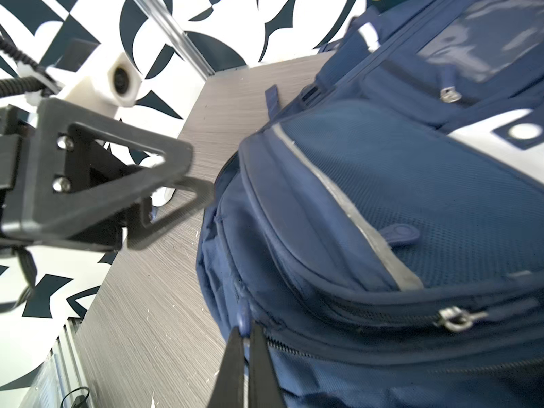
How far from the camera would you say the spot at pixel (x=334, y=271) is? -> 0.122 m.
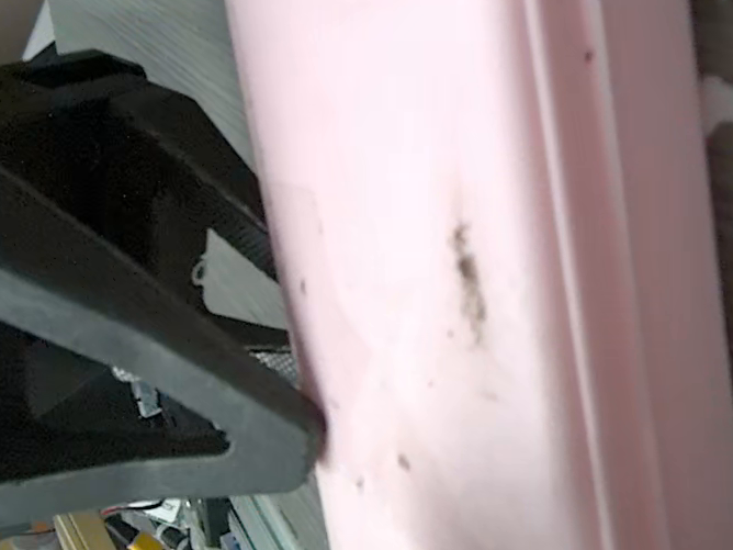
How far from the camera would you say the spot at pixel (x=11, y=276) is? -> 0.135 m.
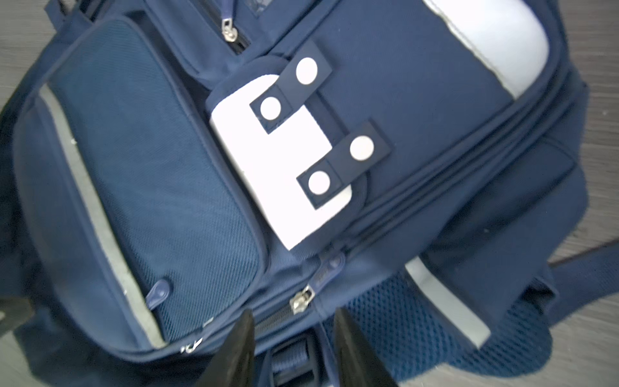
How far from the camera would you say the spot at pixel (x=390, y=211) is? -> 0.131 m.
